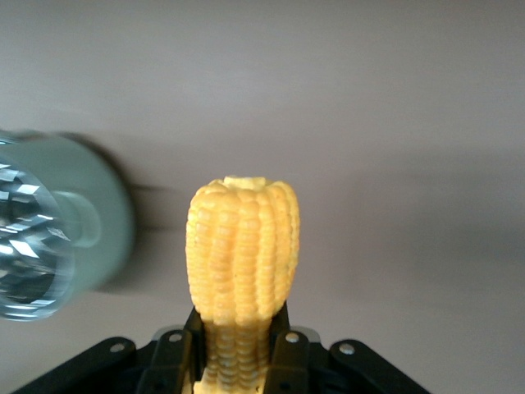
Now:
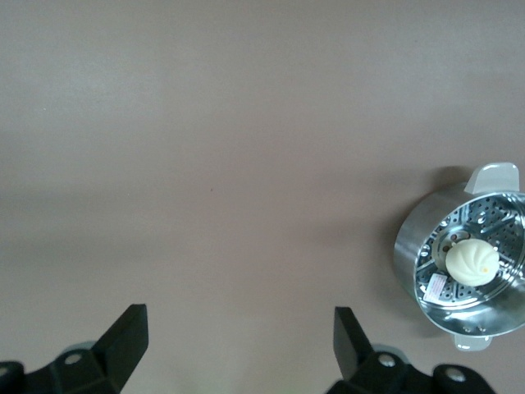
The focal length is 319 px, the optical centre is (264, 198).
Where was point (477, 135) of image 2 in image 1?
out of view
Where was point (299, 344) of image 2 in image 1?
out of view
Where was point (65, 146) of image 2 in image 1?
[315, 213]
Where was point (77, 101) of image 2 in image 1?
[342, 166]
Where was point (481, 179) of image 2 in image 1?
out of view
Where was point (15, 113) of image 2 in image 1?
[269, 173]
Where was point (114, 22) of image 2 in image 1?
[411, 77]
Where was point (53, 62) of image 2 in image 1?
[325, 121]
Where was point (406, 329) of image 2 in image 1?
out of view
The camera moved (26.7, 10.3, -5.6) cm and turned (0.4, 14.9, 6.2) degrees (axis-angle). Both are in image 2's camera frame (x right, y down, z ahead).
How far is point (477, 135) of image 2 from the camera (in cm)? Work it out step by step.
In image 1: out of view, so can't triangulate
Estimated depth ≈ 50.2 cm
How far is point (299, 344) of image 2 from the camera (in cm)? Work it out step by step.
In image 1: out of view, so can't triangulate
Estimated depth ≈ 59.2 cm
